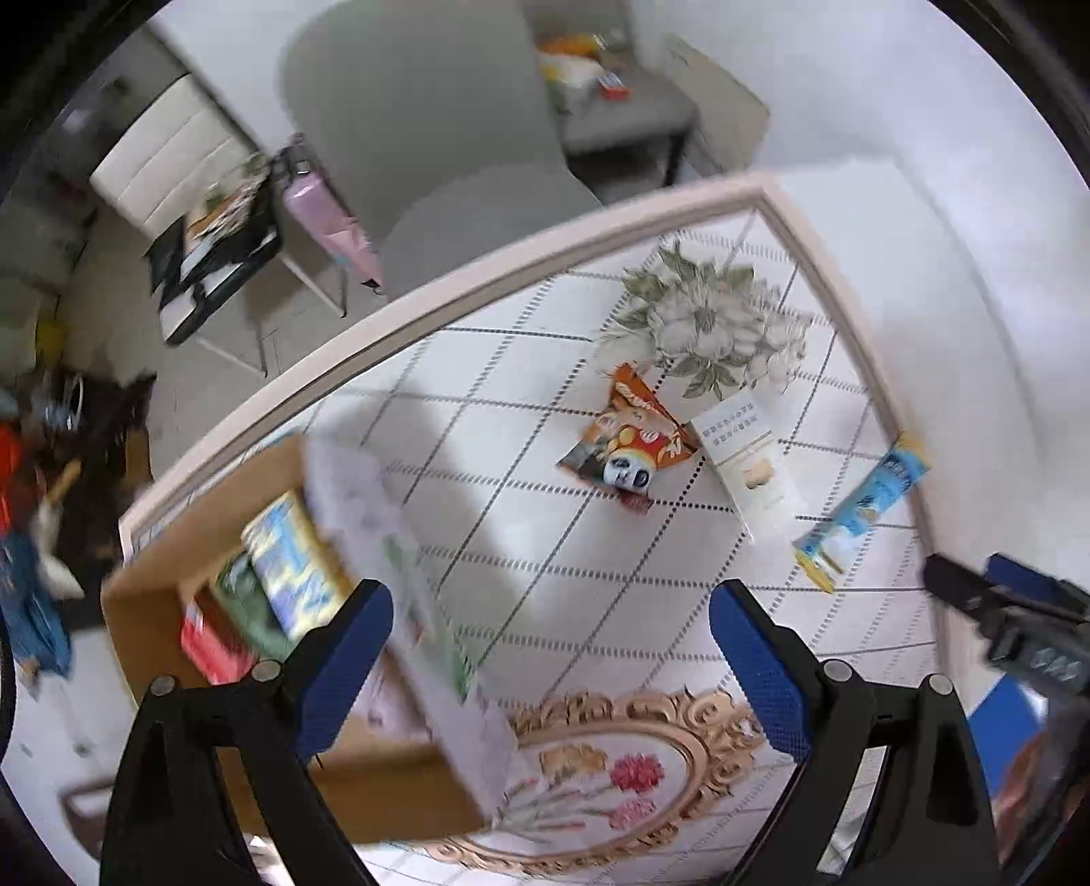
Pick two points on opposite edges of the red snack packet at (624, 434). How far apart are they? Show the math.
Actual size ≈ 5.7 cm
Edges: (596, 416), (672, 464)
Size in pixels = √((672 - 596)² + (464 - 416)²) = 90 px
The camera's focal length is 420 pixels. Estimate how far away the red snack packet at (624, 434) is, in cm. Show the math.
Depth = focal length · actual size / size in pixels = 420 · 5.7 / 90 = 26.6 cm
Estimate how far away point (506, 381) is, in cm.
29.7
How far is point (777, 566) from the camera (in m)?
0.271
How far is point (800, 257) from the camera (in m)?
0.289
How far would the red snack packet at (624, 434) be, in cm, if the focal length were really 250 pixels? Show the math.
Depth = focal length · actual size / size in pixels = 250 · 5.7 / 90 = 15.8 cm
